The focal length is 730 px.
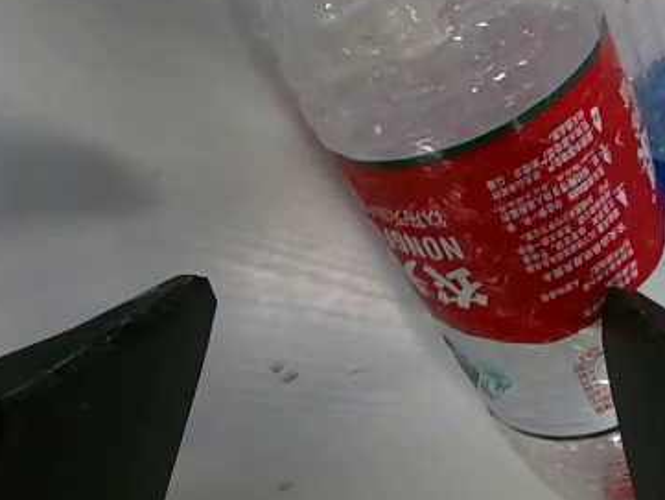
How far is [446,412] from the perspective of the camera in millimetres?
225

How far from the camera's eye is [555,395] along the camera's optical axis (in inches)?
6.32

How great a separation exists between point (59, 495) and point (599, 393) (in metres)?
0.112

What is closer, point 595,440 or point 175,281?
point 175,281

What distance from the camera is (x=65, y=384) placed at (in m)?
0.100

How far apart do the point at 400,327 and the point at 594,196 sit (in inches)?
3.28

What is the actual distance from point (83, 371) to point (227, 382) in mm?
91

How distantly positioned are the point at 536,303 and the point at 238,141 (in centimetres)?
7.5

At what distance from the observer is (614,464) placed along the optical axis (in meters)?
0.174

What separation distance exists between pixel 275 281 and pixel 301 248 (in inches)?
0.42

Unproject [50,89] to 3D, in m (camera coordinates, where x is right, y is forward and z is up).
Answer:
(-0.055, 0.150, 0.032)

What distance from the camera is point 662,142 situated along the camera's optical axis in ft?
0.552

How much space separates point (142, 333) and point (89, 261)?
0.167 feet

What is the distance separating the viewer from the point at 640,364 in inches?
4.58

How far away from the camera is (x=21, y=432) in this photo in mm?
90

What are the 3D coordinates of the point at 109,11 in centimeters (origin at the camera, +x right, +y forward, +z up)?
(-4.3, 14.7, 4.7)

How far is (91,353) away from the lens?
10.8 centimetres

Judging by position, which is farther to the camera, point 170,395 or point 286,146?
point 286,146

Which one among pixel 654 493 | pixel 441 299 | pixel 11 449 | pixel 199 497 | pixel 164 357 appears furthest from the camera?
pixel 199 497

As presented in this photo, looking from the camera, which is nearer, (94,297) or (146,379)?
(146,379)

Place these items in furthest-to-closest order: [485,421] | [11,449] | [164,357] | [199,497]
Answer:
[485,421] → [199,497] → [164,357] → [11,449]

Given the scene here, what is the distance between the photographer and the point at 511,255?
0.139m

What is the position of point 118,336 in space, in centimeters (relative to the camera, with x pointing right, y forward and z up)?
(-3.2, 11.6, -1.3)
